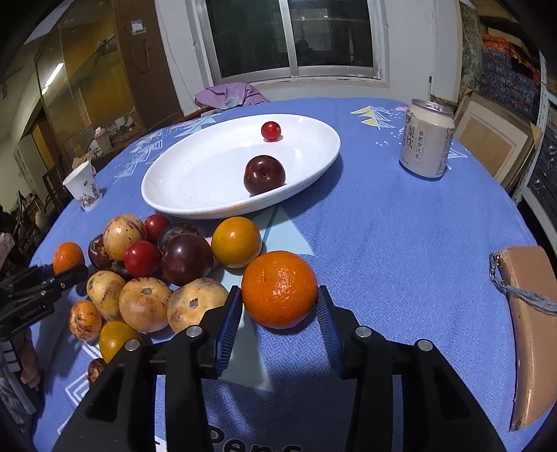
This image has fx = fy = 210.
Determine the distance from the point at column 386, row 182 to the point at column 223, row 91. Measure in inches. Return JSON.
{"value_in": 42.7}
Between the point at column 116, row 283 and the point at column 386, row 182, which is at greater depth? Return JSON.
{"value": "point at column 386, row 182"}
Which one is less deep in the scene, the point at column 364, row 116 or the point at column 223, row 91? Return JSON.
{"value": "point at column 364, row 116"}
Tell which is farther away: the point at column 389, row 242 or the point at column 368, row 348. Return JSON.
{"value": "point at column 389, row 242"}
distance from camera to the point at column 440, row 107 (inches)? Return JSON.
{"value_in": 6.6}
